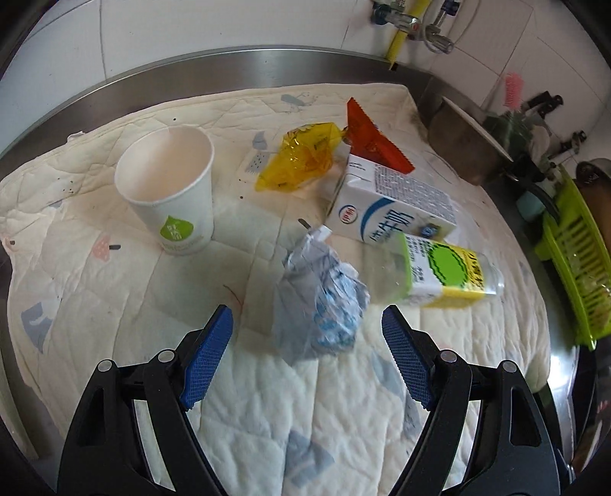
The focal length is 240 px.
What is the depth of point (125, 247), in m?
0.166
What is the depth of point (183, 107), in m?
0.197
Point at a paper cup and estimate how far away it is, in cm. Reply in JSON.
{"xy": [162, 174], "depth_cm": 15.3}
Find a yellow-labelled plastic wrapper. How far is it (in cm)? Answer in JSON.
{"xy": [304, 157], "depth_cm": 19.8}
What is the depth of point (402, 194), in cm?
17.5
